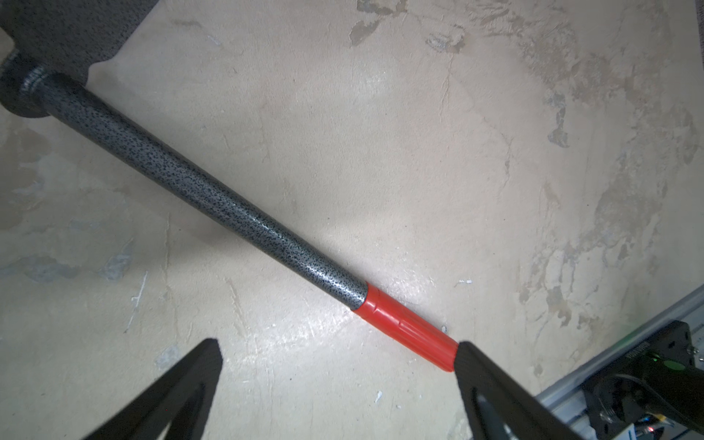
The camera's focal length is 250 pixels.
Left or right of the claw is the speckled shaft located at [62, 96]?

left

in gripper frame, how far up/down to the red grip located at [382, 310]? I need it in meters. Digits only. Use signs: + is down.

+0.056

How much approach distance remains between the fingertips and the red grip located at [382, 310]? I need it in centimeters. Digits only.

7.2

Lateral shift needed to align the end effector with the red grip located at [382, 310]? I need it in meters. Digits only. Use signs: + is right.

+0.031

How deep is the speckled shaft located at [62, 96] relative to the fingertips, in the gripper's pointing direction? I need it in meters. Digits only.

0.080

